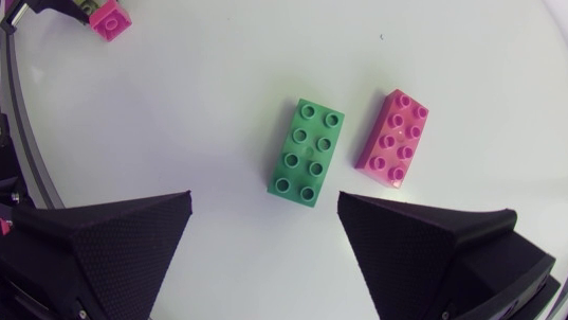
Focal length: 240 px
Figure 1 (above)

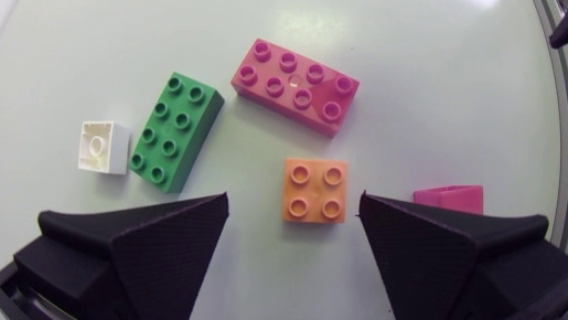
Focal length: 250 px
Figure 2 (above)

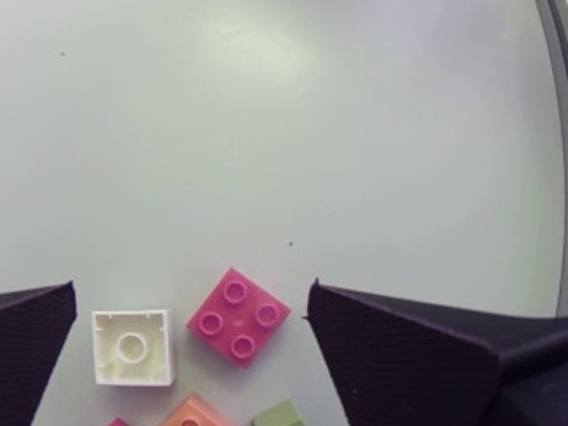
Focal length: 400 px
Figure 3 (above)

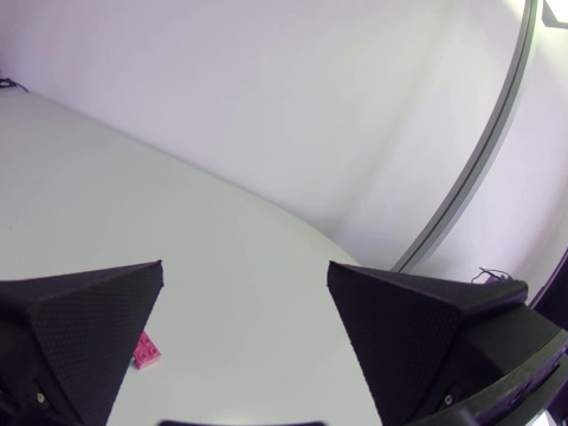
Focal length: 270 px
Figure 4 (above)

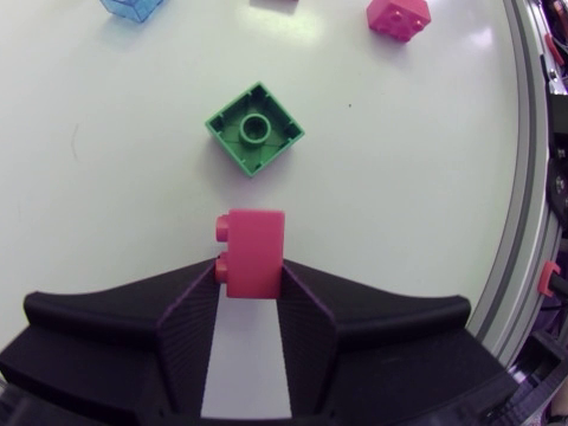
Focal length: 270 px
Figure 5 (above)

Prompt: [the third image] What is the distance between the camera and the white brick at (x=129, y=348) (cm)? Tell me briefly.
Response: It's about 15.0 centimetres away.

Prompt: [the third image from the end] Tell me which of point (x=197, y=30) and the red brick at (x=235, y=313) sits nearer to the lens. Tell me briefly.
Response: I'd say the red brick at (x=235, y=313).

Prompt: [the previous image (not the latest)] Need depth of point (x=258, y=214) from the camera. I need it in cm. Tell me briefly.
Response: The depth is 73.8 centimetres.

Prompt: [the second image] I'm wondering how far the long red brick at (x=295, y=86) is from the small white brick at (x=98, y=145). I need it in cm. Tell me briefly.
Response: ~12.7 centimetres

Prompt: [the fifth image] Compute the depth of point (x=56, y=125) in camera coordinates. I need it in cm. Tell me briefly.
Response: Depth: 10.9 centimetres.

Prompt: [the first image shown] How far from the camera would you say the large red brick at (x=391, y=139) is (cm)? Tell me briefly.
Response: Looks like 15.0 centimetres.

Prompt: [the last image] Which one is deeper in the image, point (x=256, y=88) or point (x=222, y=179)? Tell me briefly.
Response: point (x=222, y=179)

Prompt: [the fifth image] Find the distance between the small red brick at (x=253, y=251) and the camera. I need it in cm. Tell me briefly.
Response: It's roughly 10.0 centimetres from the lens.

